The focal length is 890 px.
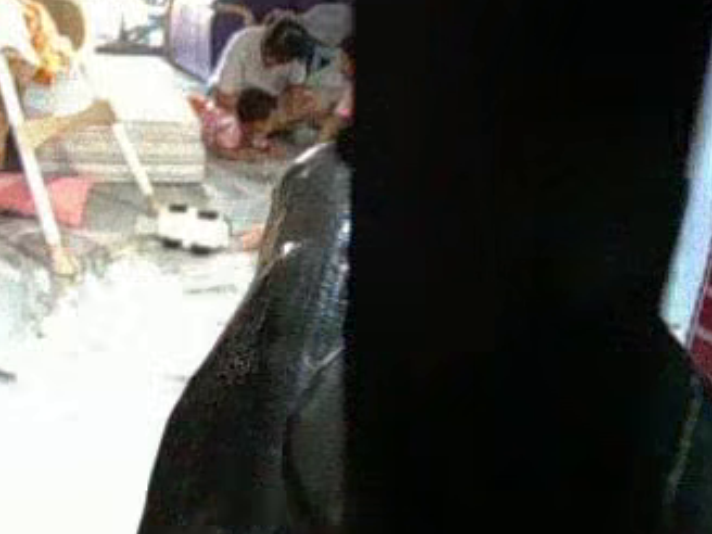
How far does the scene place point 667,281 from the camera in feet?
0.20

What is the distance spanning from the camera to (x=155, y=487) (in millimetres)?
67

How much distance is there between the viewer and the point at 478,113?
5.8 centimetres

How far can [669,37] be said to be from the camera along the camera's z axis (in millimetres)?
56

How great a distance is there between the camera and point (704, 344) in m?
1.02

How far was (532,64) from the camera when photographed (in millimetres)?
57
